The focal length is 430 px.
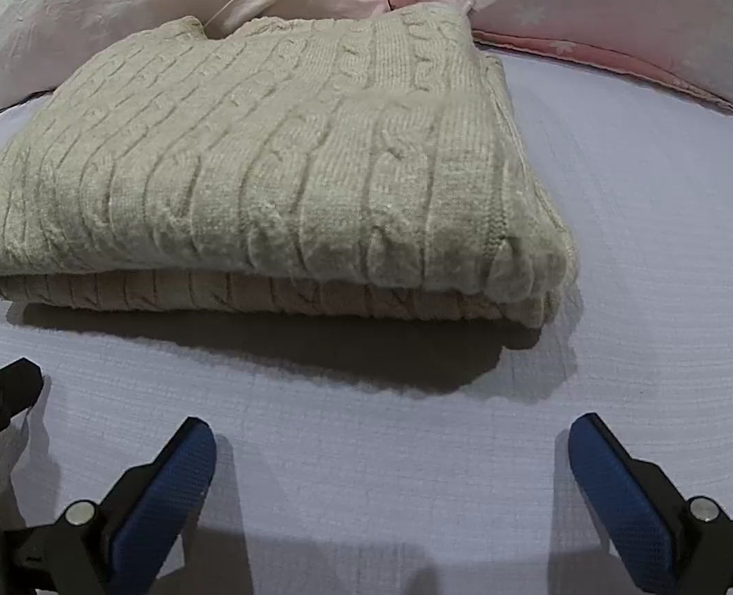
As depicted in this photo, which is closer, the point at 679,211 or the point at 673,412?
the point at 673,412

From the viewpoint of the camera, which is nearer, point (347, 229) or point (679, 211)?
point (347, 229)

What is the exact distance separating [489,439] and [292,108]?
11.1 centimetres

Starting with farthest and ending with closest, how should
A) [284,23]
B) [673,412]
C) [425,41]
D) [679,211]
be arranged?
[284,23] → [679,211] → [425,41] → [673,412]

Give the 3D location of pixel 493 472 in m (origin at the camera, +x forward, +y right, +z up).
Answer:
(0.101, 0.033, -0.046)

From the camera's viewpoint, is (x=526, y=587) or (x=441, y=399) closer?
(x=526, y=587)

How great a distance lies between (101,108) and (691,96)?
1.333ft

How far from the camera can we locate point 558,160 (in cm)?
17.7

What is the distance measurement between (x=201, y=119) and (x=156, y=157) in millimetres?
23

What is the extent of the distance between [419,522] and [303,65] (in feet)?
0.516

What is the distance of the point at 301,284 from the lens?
11.8cm

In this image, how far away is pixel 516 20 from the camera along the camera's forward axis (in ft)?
0.818

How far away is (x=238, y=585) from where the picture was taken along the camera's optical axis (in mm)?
88

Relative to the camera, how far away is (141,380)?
4.79 inches

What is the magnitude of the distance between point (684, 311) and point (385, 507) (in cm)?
12.8

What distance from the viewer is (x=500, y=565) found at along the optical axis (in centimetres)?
8.7

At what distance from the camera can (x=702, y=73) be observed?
0.743 feet

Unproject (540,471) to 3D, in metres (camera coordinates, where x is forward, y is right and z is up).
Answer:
(0.101, 0.046, -0.047)

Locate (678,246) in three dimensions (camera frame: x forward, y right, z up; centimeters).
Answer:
(14.7, 13.5, 2.3)

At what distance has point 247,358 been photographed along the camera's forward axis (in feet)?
0.420

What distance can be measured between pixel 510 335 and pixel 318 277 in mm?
64

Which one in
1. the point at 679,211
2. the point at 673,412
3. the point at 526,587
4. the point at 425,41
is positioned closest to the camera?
the point at 526,587

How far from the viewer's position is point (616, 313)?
0.416ft
